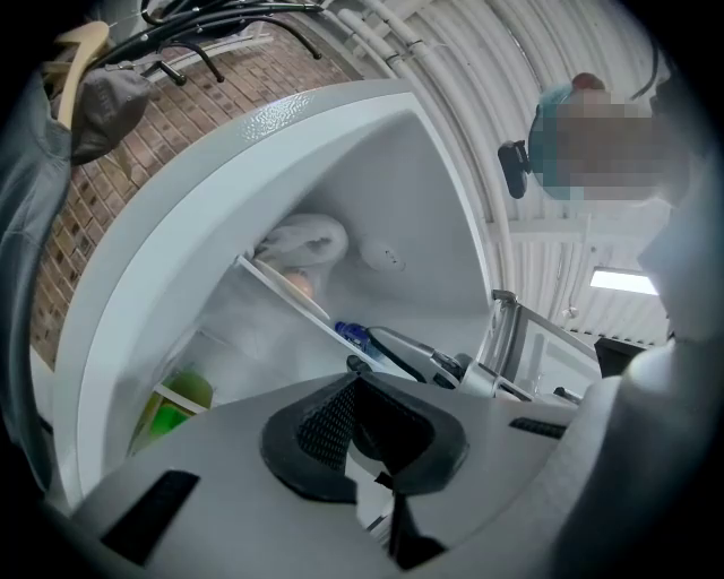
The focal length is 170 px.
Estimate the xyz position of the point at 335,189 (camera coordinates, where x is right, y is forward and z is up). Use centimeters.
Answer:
(-4.6, 28.3, 17.4)

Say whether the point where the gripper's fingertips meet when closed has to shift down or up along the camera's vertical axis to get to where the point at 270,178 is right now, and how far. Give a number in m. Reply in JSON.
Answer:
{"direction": "up", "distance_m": 0.105}

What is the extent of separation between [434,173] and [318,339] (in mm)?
540

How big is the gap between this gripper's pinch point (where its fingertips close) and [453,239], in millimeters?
236

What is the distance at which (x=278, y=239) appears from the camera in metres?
0.300

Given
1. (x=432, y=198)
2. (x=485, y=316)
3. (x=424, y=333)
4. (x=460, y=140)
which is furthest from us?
(x=460, y=140)

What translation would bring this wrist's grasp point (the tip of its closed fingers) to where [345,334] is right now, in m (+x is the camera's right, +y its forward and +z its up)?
(-0.054, 0.397, -0.096)

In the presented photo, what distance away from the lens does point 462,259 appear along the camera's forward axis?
271 millimetres

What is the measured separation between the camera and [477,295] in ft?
1.042

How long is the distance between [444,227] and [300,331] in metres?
0.477

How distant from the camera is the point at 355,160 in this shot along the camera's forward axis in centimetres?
21.5

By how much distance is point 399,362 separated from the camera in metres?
0.162

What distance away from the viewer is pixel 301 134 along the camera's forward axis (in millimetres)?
71

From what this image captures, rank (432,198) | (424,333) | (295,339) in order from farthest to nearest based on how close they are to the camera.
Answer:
(295,339)
(424,333)
(432,198)

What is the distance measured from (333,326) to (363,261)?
250 millimetres

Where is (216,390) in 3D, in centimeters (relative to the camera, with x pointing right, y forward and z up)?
(-40.9, 35.2, -30.0)

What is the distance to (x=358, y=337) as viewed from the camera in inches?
17.83

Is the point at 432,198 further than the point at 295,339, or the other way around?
the point at 295,339

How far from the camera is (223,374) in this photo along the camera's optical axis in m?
0.369

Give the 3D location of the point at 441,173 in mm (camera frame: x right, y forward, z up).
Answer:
(101, 179, 140)

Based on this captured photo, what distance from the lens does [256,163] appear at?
0.201 feet

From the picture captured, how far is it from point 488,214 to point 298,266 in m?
1.527

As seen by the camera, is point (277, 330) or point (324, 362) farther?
point (324, 362)

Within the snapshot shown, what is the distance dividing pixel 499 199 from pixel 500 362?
4.298 ft

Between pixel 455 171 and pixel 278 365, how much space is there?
618 millimetres

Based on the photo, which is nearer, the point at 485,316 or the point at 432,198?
the point at 432,198

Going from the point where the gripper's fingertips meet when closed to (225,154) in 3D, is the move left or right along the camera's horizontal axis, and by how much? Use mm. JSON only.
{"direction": "left", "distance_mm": 67}
